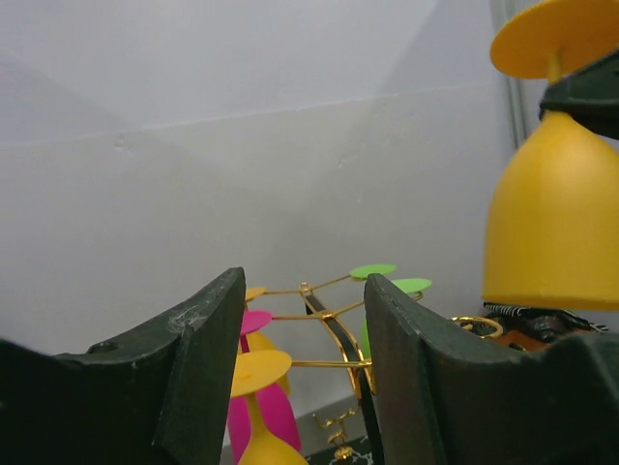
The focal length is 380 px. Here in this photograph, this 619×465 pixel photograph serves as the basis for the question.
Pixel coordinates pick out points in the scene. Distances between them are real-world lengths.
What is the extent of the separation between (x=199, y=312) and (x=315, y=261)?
2.156 feet

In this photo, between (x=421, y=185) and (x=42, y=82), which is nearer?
(x=42, y=82)

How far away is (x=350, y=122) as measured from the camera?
2.501 ft

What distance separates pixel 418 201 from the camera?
2.691ft

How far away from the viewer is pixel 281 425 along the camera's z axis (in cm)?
42.8

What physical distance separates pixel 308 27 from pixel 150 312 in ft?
1.984

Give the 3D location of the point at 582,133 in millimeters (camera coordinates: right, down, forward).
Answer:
(150, -56, 206)

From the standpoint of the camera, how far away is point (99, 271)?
630 mm

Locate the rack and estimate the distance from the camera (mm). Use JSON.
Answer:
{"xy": [324, 316], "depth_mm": 439}

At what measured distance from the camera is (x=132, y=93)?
636 mm

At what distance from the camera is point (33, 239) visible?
59.7 cm

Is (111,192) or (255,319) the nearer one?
(255,319)

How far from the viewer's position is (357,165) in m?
0.772

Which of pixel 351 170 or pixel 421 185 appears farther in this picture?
pixel 421 185

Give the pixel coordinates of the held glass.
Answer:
(551, 222)

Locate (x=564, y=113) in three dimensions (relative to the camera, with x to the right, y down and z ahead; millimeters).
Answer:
(149, -71, 219)

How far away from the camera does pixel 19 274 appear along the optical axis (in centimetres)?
59.4

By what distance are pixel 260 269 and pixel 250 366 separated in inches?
16.38

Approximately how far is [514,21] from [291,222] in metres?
0.545
